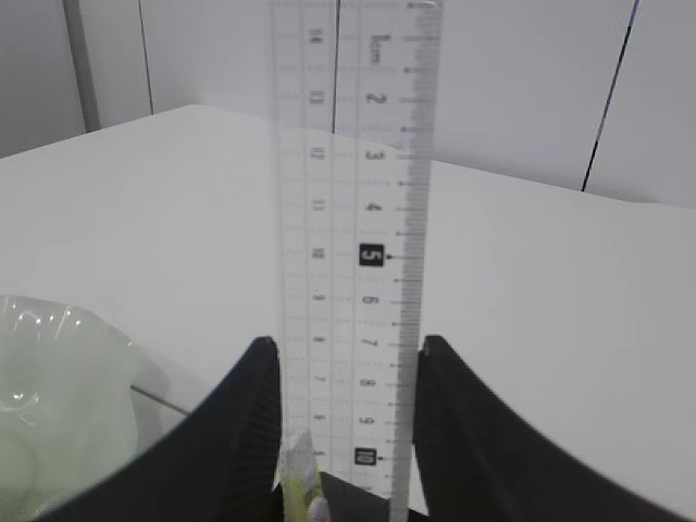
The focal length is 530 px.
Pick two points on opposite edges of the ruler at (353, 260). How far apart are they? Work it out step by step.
True size ~ 3.0 cm
Edge pixels: (283, 260), (423, 260)
Apparent size = 423 - 283 = 140 px
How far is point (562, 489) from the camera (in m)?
0.065
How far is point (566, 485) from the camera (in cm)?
6.6
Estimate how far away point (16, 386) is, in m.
0.346
